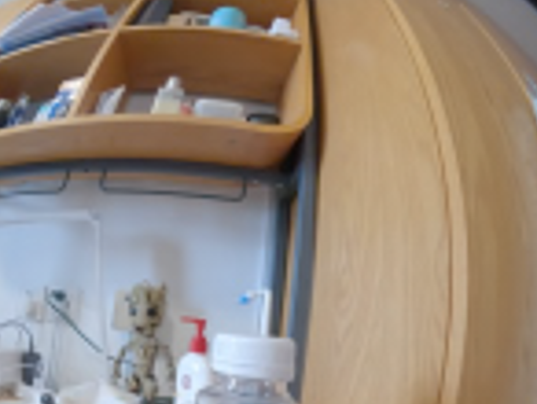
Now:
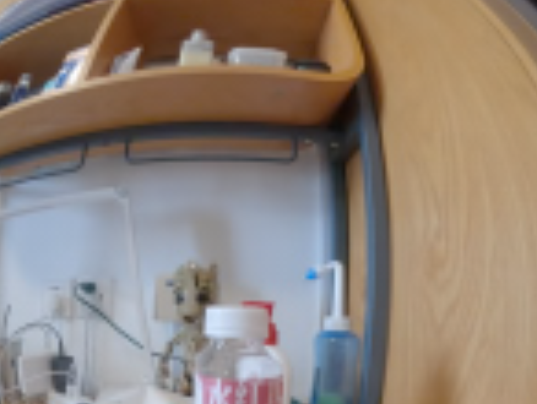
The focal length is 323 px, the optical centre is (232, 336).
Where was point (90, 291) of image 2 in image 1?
[60, 299]
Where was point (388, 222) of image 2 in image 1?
[312, 257]
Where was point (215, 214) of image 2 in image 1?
[172, 241]
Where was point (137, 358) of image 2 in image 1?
[95, 359]
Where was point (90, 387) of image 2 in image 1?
[53, 381]
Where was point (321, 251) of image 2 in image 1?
[261, 278]
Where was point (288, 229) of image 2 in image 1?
[234, 258]
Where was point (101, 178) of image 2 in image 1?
[78, 199]
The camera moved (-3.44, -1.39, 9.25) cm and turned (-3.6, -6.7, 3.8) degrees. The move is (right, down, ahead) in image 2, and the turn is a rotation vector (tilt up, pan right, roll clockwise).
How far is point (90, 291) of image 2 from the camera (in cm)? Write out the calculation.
In image 1: (60, 299)
Lens distortion: too large to triangulate
Depth by eye ≈ 58.1 cm
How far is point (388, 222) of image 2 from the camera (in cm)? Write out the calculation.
In image 1: (312, 257)
Lens distortion: too large to triangulate
Depth by eye ≈ 38.7 cm
